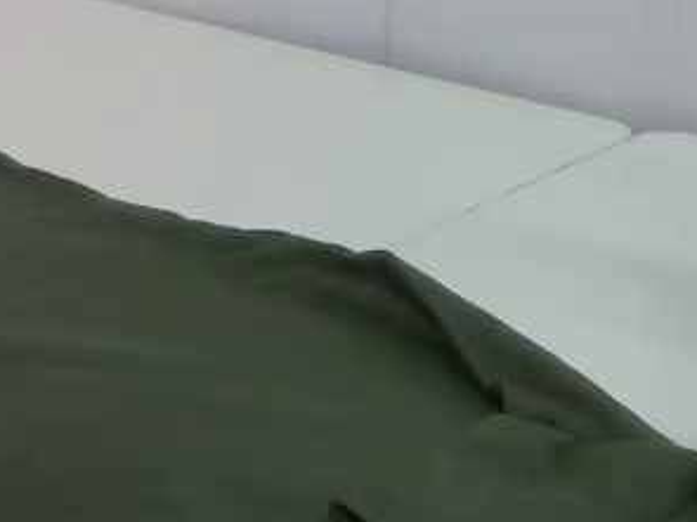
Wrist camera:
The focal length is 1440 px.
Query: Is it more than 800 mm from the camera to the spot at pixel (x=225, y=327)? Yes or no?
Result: no
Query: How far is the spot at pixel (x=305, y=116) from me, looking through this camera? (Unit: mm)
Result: 852 mm
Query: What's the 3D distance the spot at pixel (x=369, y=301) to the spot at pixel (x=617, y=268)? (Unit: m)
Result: 0.133 m
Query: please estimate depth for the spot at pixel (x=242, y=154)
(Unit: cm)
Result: 77.3 cm
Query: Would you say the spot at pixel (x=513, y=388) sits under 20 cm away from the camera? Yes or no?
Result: no
